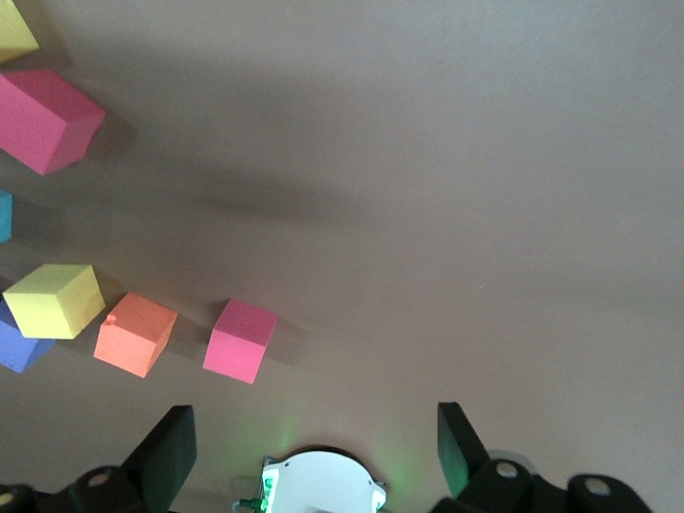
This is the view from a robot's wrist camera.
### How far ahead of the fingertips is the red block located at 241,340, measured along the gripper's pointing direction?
roughly 10.7 inches

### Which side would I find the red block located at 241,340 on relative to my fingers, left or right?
left

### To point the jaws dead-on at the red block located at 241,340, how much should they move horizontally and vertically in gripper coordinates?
left 3.8 inches, then down 2.3 inches

